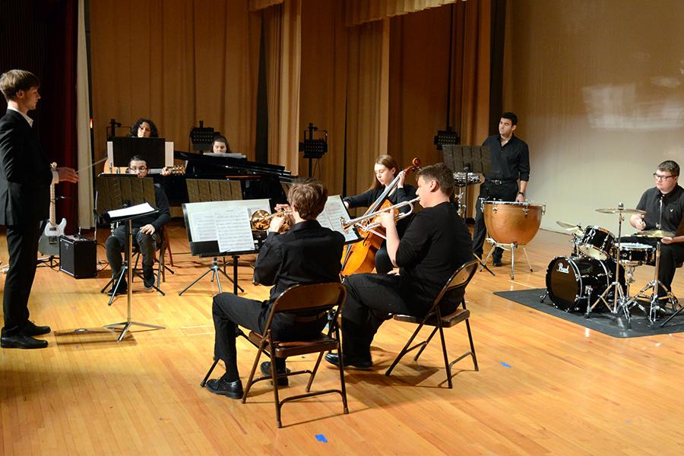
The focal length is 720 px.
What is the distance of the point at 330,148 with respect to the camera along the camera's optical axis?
41.2 ft

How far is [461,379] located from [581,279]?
2005mm

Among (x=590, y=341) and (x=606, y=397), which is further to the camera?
(x=590, y=341)

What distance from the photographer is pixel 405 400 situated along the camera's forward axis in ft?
12.9

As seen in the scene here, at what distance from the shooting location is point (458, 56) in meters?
12.5

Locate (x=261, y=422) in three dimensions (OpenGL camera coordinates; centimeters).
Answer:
(-40, -97, -354)

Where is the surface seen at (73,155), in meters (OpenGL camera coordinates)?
(-3.55, 0.96, -9.46)

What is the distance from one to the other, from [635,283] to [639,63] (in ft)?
13.0

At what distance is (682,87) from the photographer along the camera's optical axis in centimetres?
923

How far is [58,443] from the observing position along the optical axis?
323 centimetres

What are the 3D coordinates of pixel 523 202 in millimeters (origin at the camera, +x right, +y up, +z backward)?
(1812, 255, -7152)

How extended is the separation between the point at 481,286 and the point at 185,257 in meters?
3.39

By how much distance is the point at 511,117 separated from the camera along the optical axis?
7.88 metres

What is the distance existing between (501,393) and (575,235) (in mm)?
2235

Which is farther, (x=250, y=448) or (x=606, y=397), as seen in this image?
(x=606, y=397)

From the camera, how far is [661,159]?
31.4 ft

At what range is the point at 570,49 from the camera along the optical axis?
36.2ft

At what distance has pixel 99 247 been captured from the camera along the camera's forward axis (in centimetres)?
863

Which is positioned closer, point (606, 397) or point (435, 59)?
point (606, 397)

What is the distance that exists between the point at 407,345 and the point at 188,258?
4479mm

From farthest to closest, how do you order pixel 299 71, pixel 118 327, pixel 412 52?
pixel 412 52, pixel 299 71, pixel 118 327

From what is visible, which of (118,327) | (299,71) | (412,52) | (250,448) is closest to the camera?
(250,448)

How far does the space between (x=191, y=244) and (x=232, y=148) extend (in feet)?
23.0
